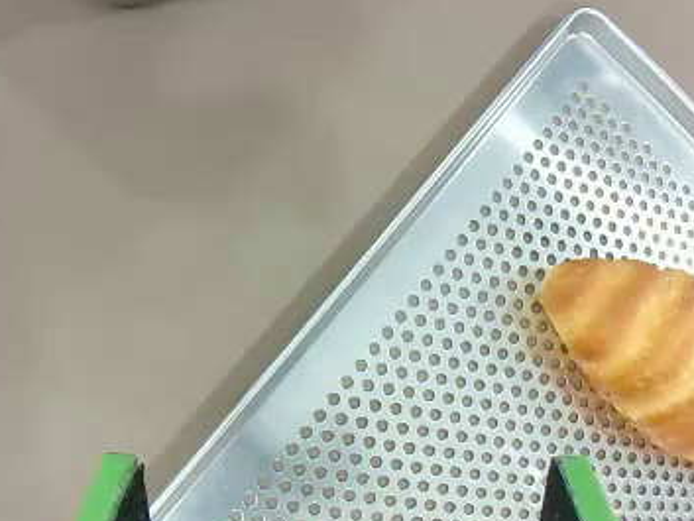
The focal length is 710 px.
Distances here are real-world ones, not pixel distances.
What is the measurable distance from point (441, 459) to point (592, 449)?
2.68 inches

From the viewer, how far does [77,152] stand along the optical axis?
10.15 inches

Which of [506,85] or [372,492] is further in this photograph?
[506,85]

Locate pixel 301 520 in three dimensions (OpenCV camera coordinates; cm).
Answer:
(-1.7, 9.7, 25.5)

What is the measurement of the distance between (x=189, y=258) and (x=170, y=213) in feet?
0.061

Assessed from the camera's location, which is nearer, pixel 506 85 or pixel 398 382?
pixel 398 382

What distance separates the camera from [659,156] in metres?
0.309

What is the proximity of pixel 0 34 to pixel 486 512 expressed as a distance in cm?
27.6

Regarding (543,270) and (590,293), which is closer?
(590,293)

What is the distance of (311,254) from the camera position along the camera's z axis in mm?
270

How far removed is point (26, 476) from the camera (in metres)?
0.238

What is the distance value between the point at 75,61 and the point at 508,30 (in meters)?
0.186

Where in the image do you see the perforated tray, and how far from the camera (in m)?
[512,256], 0.286 m

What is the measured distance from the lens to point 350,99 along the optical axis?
0.926ft

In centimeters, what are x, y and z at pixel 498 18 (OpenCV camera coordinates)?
(6.8, -10.8, 30.2)

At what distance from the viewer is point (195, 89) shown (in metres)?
0.270

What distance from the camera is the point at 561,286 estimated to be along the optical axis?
264 mm

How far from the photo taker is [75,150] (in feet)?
0.846
